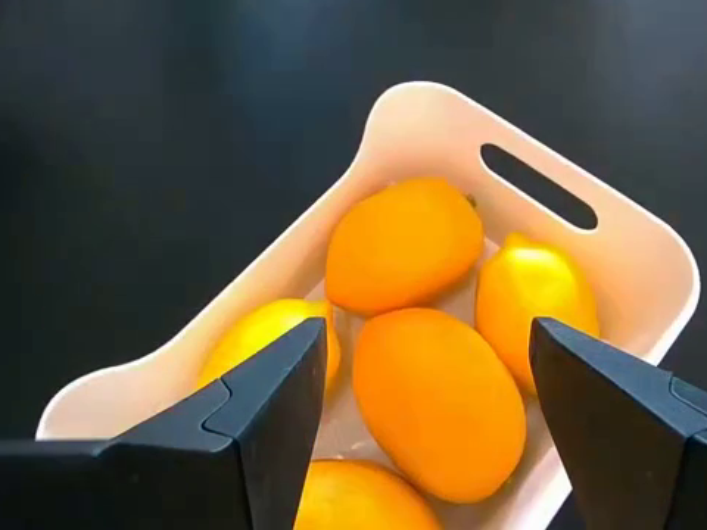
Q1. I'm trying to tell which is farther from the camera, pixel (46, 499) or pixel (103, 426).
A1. pixel (103, 426)

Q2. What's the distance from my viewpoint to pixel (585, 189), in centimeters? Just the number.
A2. 17.1

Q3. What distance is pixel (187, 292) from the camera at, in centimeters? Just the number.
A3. 26.0

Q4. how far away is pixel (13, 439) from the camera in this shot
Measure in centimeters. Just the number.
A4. 24.1

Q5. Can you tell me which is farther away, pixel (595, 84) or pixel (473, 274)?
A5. pixel (595, 84)

